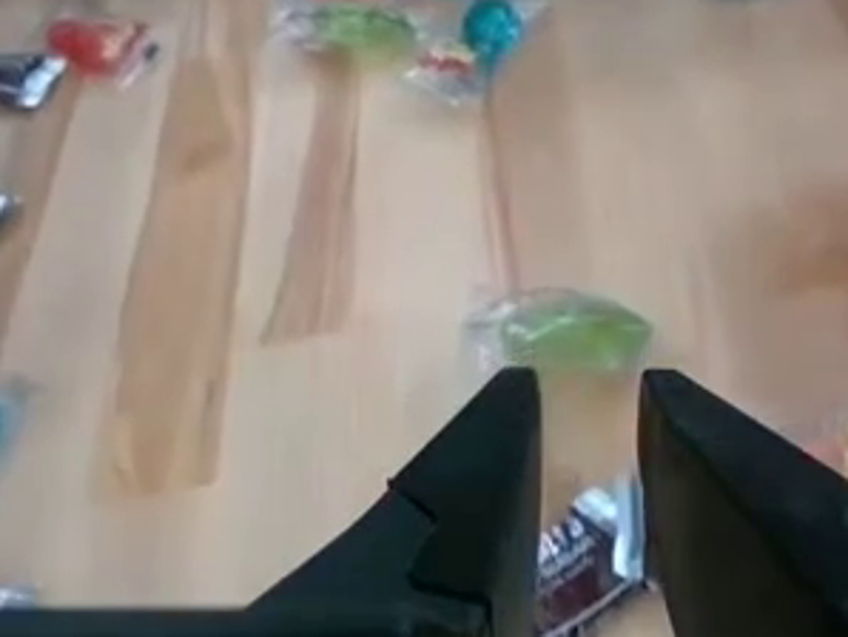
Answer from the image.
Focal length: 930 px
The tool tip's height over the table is 0.14 meters.
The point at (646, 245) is 0.00 meters above the table.
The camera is 0.24 meters above the table.
